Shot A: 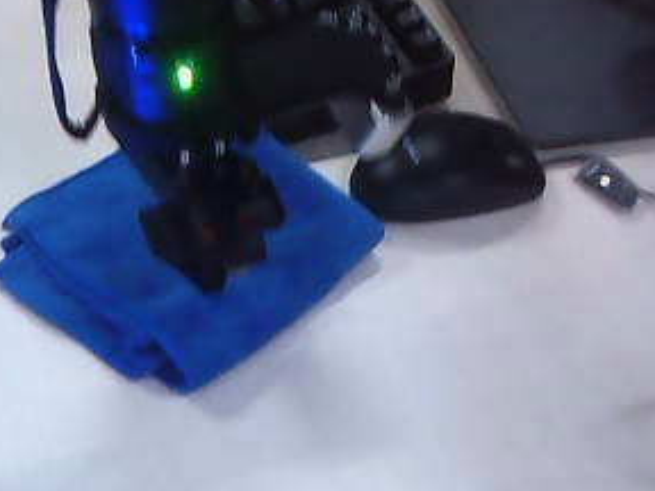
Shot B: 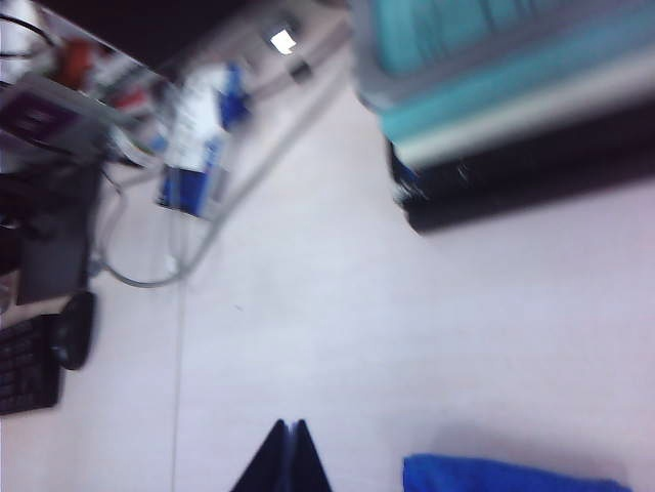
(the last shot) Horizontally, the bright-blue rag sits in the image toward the right.
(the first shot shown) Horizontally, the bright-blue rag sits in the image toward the left.
